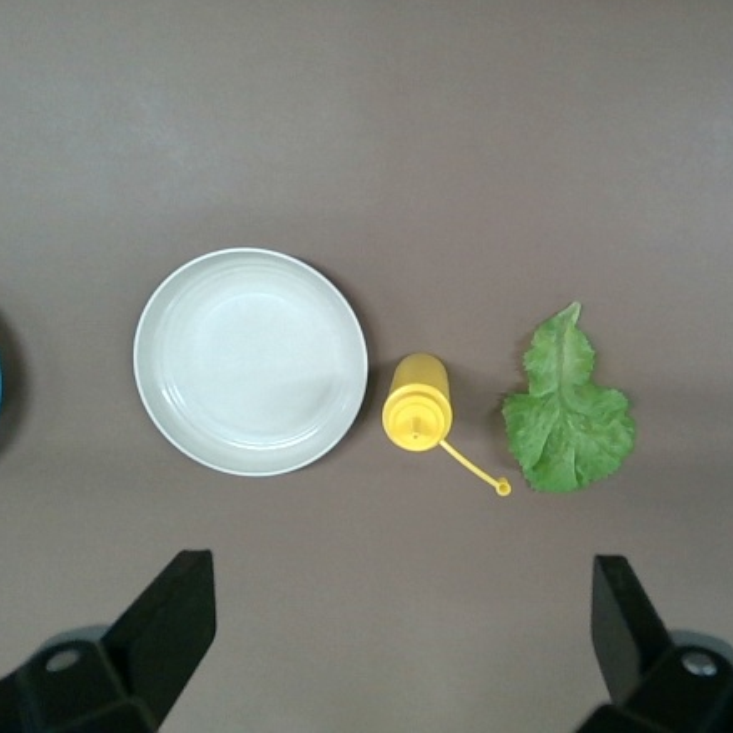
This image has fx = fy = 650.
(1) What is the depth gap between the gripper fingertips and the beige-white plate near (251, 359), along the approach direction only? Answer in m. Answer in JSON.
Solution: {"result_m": 0.406}
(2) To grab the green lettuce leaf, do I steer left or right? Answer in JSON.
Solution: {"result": "right"}
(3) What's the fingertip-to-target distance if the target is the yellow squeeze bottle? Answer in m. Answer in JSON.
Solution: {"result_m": 0.271}
